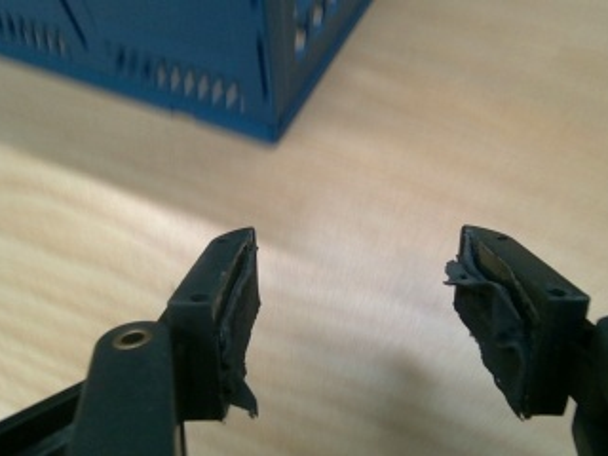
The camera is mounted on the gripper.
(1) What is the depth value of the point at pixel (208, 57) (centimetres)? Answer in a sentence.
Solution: In camera coordinates, the point at pixel (208, 57) has a depth of 14.8 centimeters.
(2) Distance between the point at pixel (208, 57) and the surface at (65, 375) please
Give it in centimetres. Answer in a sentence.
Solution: The distance separating the point at pixel (208, 57) and the surface at (65, 375) is roughly 11.2 centimeters.
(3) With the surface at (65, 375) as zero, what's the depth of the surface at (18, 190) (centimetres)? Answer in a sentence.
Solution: With the surface at (65, 375) set to zero depth, the surface at (18, 190) sits at 3.5 centimeters.
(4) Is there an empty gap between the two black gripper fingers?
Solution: Yes, nothing is held between the two fingers.
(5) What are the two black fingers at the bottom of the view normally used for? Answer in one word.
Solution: Gripping
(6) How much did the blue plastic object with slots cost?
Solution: Can't tell from the photo.
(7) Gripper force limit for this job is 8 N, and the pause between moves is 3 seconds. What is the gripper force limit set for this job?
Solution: 8 N
